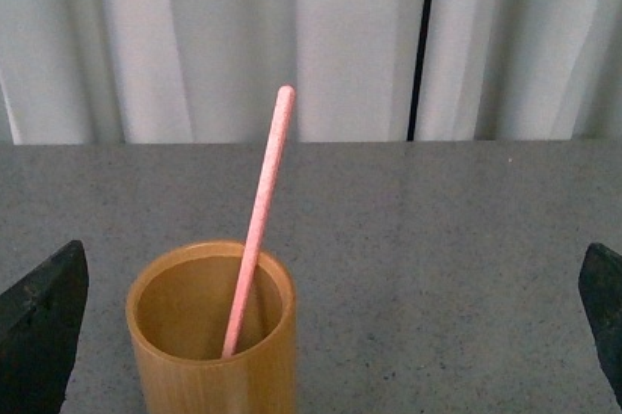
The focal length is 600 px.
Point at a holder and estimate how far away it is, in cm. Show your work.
Location: (213, 376)
Opposite edges: (136, 359), (295, 359)
Size in pixels = 295 - 136 = 159 px
True size ≈ 7.6 cm
Distance from the camera = focal length × true size / size in pixels = 600 × 7.6 / 159 = 28.7 cm
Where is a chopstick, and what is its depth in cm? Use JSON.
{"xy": [258, 218], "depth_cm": 31.2}
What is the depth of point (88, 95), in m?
0.678
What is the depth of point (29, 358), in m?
0.080
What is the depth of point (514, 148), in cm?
65.1
